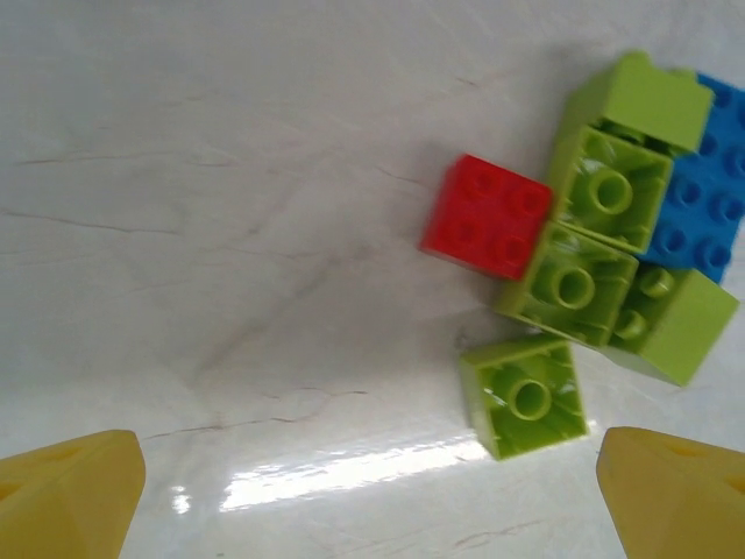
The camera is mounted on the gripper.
A vertical line starts at the photo's centre and slides sideways. To cross the blue brick at 702,210 before reaching a side edge, which way should it slide, left or right?

right

Suppose a toss meant for the lime green lego at 520,389 hit the blue brick at 702,210 instead. Did it go wide to the left or right of the target, as seen by the camera?

right

If the lime green lego at 520,389 is towed to the right on screen, is it being pulled toward the lime green brick at 673,315?

yes

On a round trip from its current spot to the lime green brick at 673,315 and back, does the gripper's return leg head left in the camera view?

yes

